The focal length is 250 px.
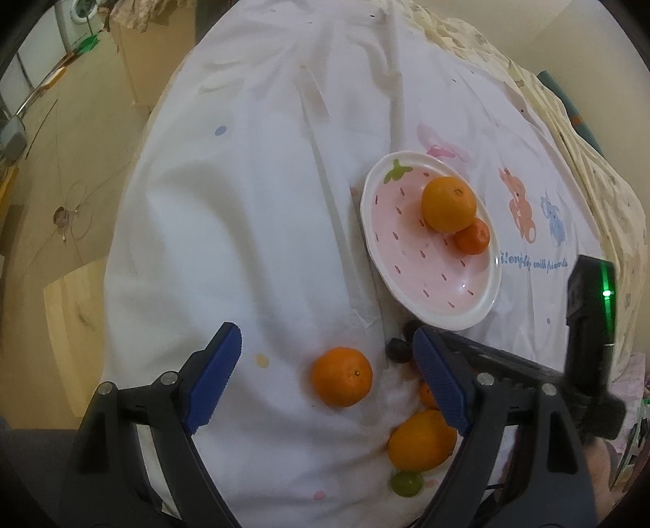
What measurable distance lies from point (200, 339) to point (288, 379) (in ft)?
0.218

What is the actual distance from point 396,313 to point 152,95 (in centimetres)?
88.6

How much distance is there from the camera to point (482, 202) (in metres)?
0.274

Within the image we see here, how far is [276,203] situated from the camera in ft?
0.616

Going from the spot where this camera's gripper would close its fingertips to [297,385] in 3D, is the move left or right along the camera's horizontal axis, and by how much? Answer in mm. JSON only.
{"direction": "left", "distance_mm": 20}

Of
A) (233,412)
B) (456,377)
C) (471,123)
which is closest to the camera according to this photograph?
(456,377)

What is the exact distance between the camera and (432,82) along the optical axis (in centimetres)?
34.8

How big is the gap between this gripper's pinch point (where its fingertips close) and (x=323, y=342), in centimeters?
5.8

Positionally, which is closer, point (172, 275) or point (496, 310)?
point (172, 275)

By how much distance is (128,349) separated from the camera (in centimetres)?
13.2

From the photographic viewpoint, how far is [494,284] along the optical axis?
0.244m

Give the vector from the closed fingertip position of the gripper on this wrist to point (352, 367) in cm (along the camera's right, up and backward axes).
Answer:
(1.8, -3.8, -3.0)

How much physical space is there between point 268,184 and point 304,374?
0.146 m

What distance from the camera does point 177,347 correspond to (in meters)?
0.133

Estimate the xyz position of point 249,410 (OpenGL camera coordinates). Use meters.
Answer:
(-0.052, -0.100, -0.140)

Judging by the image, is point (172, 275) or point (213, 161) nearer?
point (172, 275)

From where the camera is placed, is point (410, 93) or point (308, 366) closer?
point (308, 366)

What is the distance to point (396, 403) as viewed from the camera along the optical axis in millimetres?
189

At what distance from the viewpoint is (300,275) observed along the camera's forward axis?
7.31 inches

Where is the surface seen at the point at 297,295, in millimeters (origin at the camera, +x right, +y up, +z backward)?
(-21, -25, -181)

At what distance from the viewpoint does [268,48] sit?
22.1cm

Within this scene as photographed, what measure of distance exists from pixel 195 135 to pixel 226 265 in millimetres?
118

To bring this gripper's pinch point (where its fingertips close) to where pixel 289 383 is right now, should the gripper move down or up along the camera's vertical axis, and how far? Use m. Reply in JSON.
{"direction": "down", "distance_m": 0.051}

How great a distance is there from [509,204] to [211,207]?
40.2 centimetres

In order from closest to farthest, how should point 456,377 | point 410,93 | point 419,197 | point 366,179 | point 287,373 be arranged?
1. point 456,377
2. point 287,373
3. point 366,179
4. point 419,197
5. point 410,93

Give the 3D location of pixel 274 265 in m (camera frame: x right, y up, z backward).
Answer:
(-0.037, -0.003, -0.175)

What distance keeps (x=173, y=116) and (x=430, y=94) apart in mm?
391
